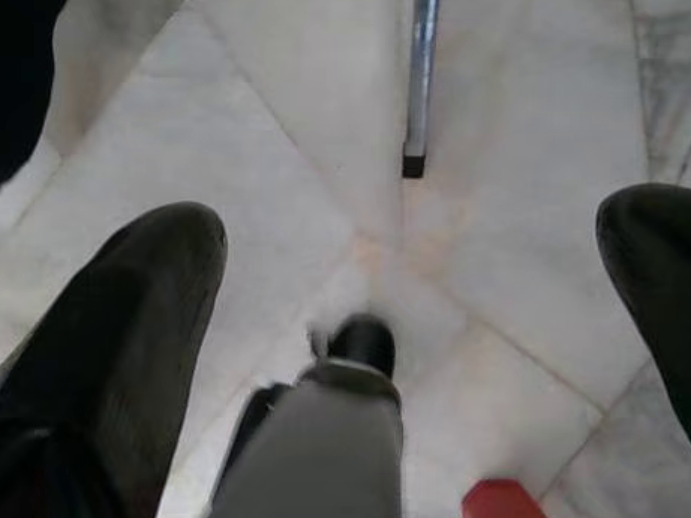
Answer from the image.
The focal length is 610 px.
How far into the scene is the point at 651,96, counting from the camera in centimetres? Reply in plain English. Maybe 61.6 centimeters.
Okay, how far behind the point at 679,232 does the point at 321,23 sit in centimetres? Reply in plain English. Around 54.4 centimeters, I think.
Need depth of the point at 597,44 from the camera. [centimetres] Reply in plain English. Roughly 61.6 centimeters from the viewpoint.
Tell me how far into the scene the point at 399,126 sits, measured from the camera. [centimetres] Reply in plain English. Around 63.2 centimeters.
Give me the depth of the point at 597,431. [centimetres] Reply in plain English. Close to 63.4 centimeters.
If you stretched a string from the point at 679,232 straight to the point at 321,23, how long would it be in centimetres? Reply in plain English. Around 60.0 centimeters.
